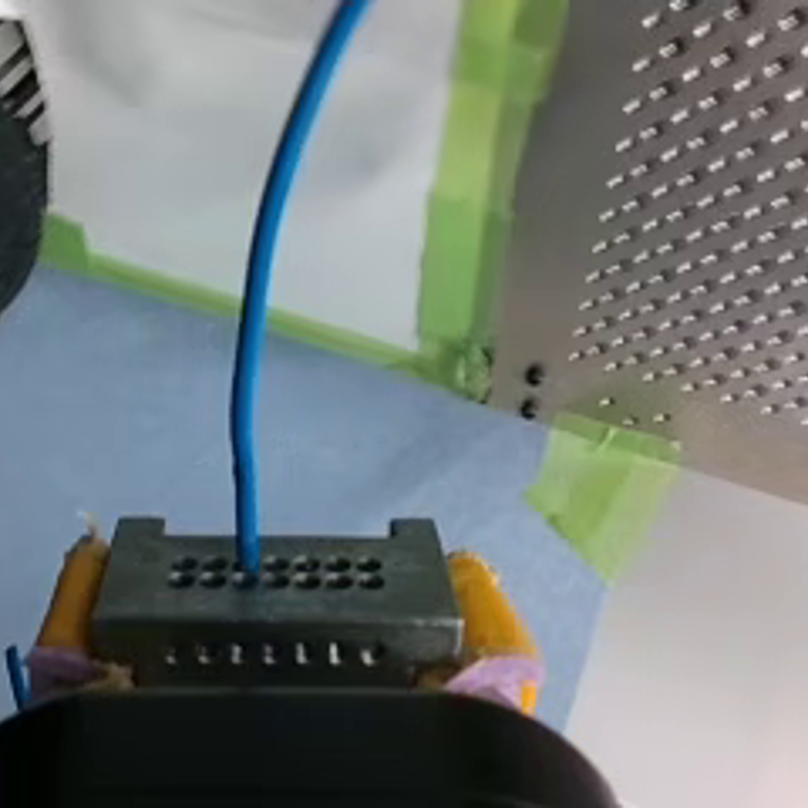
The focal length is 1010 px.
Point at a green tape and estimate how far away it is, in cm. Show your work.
Position in the image: (607, 466)
Endpoints: (573, 544), (622, 429)
Size in the image = sqrt((622 - 573)^2 + (544 - 429)^2) = 125 px
Actual size: about 7.5 cm
Distance = focal length * actual size / size in the image = 1010 * 7.5 / 125 = 60.6 cm
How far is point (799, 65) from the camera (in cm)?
39.5
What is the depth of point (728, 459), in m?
0.572
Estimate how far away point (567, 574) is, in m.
0.802
